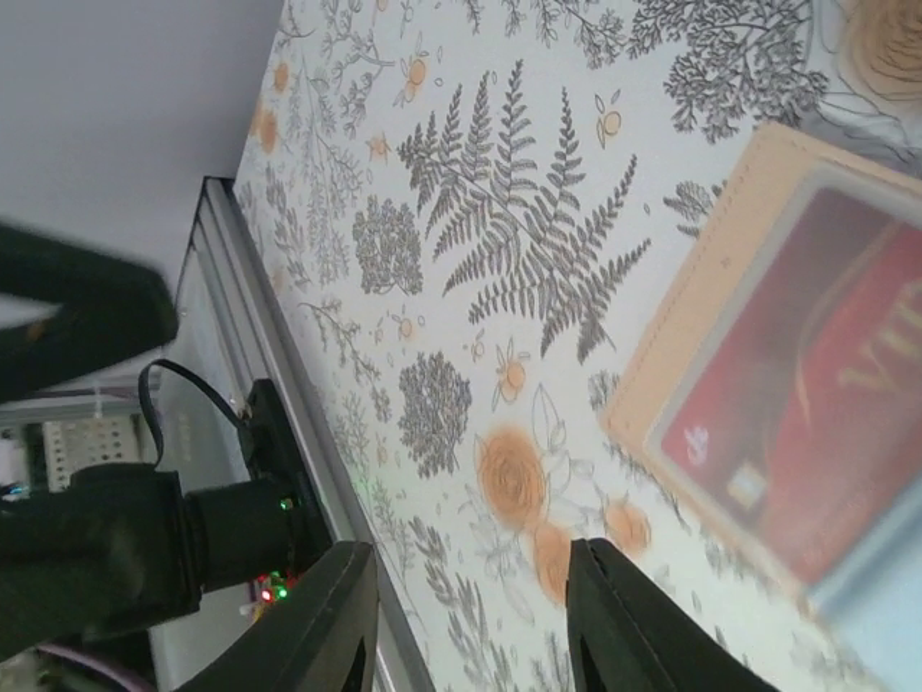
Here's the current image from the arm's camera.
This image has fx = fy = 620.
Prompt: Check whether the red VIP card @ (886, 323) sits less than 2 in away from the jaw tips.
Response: nope

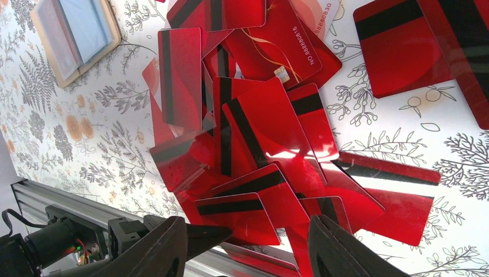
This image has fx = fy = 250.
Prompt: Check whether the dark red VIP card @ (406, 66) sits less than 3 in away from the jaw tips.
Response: nope

